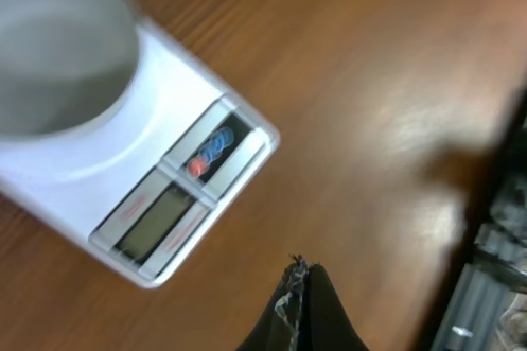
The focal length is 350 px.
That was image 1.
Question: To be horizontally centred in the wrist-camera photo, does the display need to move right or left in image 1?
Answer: right

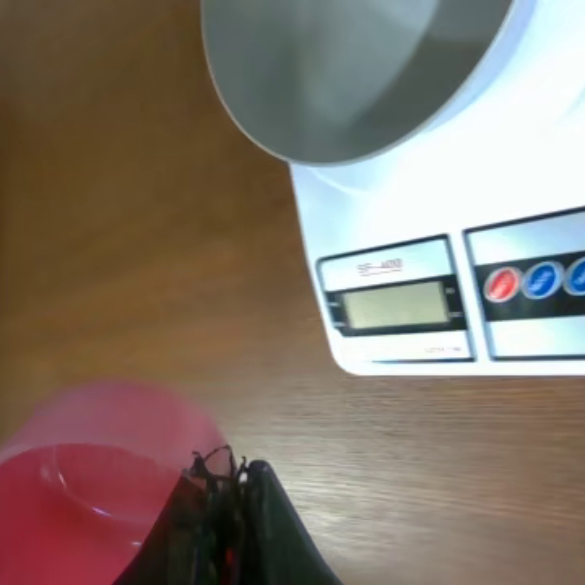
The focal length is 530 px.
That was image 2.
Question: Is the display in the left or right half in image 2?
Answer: right

